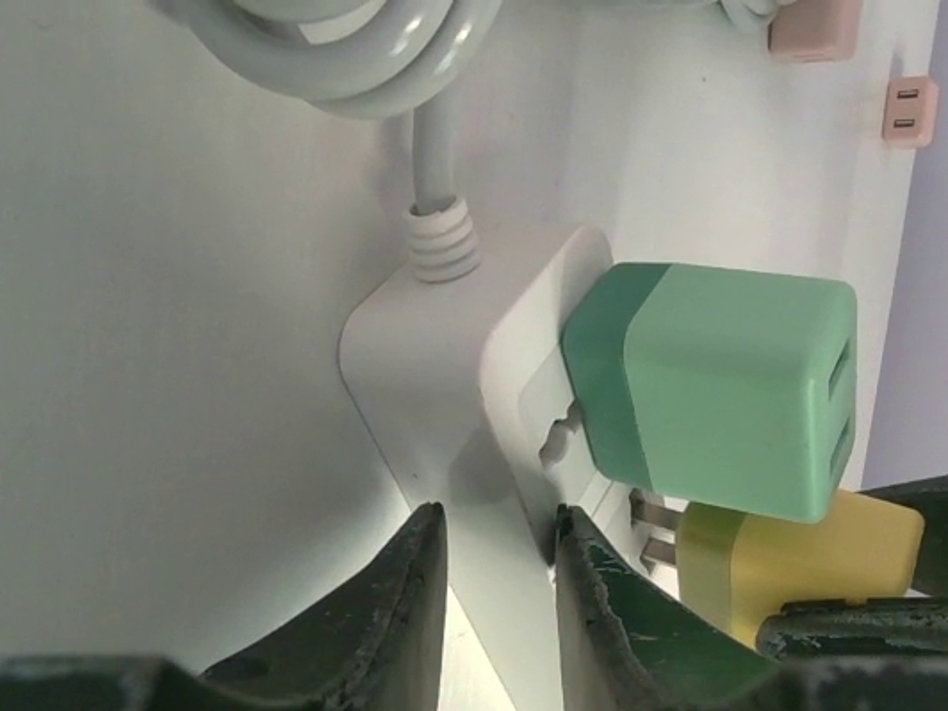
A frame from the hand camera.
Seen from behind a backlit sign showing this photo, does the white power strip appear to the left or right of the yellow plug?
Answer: right
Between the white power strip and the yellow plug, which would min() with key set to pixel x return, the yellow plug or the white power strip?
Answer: the white power strip
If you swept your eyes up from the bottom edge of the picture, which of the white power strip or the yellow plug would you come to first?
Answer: the yellow plug
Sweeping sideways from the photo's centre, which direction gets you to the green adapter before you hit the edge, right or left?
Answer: right
